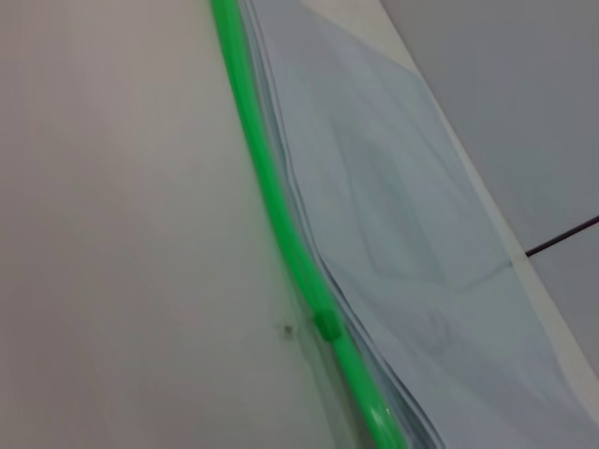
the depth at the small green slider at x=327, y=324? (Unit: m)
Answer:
0.221 meters
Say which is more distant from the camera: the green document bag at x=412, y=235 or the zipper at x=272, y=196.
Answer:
the green document bag
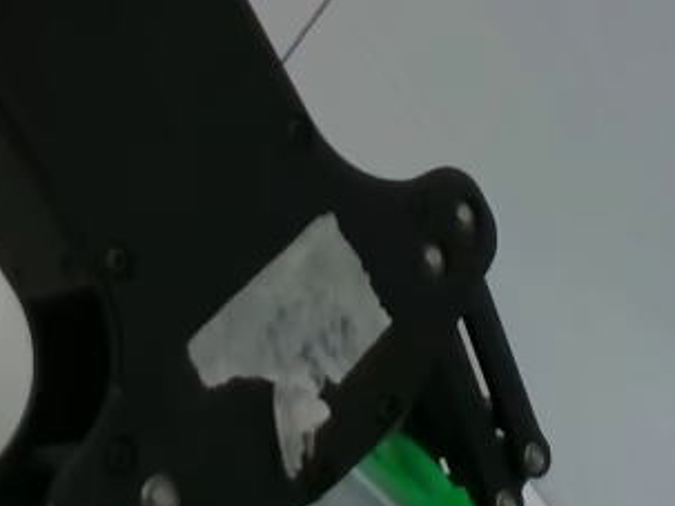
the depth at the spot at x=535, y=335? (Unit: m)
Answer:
0.538 meters
